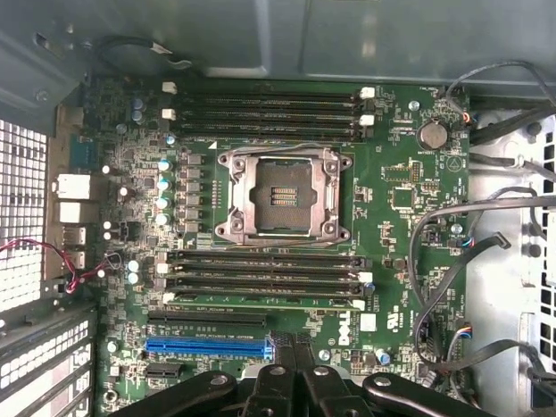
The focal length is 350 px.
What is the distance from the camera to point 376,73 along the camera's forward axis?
26.4 centimetres

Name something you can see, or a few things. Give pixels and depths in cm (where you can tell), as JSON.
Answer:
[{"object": "socket", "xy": [283, 194], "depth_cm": 27.2}, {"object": "ram", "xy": [259, 302]}]

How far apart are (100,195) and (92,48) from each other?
103 mm

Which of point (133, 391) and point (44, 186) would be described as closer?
point (44, 186)

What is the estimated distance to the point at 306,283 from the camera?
269mm

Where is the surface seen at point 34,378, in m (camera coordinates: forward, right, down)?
(0.202, -0.143, 0.100)

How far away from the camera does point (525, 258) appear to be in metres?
0.287

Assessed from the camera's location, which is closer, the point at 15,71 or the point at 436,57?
the point at 15,71

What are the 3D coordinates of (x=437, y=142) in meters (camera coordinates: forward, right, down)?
(0.270, 0.123, -0.051)

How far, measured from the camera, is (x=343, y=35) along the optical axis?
211 mm

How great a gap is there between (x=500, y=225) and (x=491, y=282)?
0.048 m

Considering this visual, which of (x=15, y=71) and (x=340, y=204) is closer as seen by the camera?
(x=15, y=71)

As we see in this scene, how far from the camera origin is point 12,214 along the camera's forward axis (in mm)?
209

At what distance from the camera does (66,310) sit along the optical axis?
0.819 ft

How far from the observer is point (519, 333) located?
28.5 centimetres

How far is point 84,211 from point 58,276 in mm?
51

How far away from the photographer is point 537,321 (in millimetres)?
280

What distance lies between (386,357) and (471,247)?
104 millimetres
